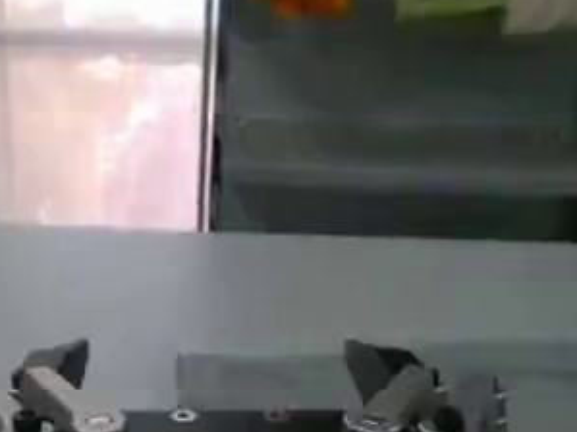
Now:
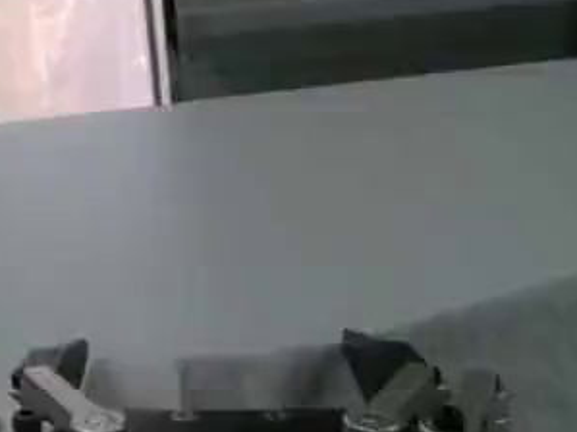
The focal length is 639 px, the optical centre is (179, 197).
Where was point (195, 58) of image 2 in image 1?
[234, 198]
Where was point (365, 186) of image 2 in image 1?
[313, 296]
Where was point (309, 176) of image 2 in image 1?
[281, 286]
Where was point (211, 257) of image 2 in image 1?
[213, 319]
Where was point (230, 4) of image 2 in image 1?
[267, 162]
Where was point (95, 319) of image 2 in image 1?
[146, 337]
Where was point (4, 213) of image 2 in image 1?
[97, 280]
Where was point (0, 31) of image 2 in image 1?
[78, 153]
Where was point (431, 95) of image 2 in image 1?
[376, 250]
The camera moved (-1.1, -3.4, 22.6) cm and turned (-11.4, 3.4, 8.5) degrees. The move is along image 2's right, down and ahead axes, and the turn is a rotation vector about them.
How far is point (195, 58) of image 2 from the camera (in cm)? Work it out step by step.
Same point in image 1: (234, 198)
Lens distortion: small
Without the rotation = (234, 198) rotated by (11.4, -3.4, -8.5) degrees = (187, 64)
Disparity in x = 187 - 195 = -8 px, too small to triangulate
Depth by eye ≈ 132.6 cm
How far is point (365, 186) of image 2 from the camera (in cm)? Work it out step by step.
Same point in image 1: (313, 296)
Lens distortion: small
Without the rotation = (313, 296) rotated by (11.4, -3.4, -8.5) degrees = (277, 150)
Disparity in x = 277 - 365 = -88 px
Pixels from centre = 277 - 179 = 98 px
Depth = (focal length * move right - pixels from centre * move ahead) / disparity = (639 * (-1.1) - 98 * 22.6) / (-88) = (-702.9 - 2214.8) / (-88) = -2917.7 / (-88) = 33.2 cm
